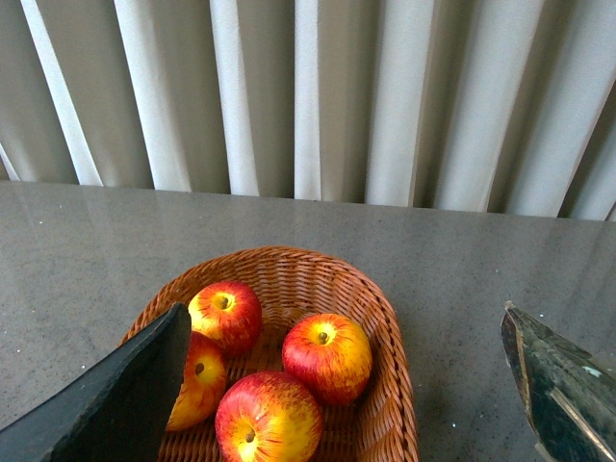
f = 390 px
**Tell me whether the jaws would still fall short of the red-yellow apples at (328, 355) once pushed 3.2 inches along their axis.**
Yes.

